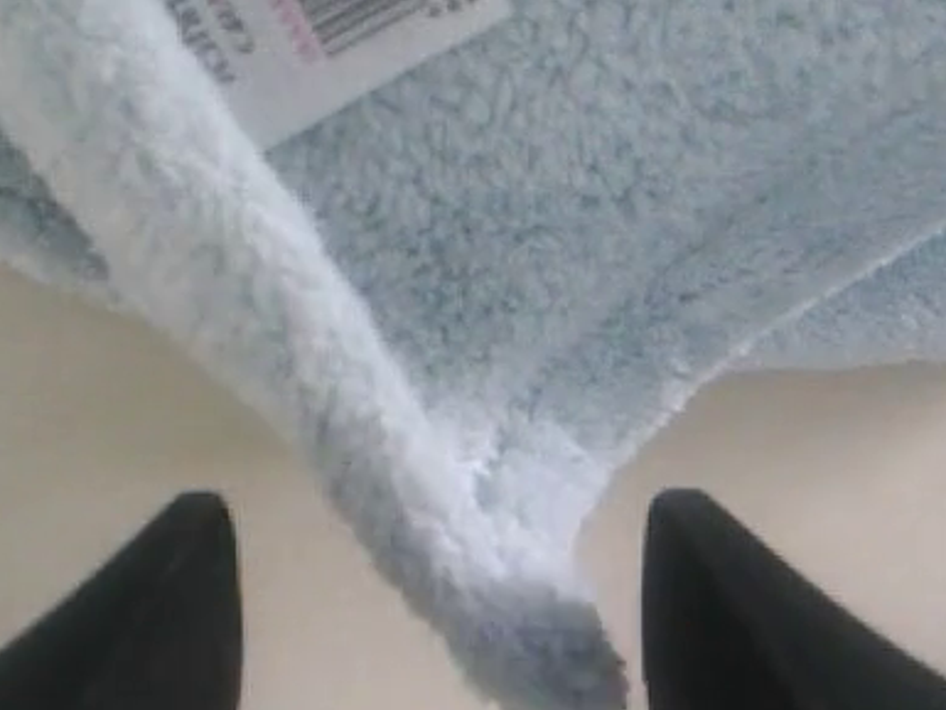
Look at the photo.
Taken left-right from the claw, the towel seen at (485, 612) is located 0.002 m right.
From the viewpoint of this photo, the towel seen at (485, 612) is 0.109 m away.
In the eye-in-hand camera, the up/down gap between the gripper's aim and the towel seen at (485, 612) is 0.008 m up.
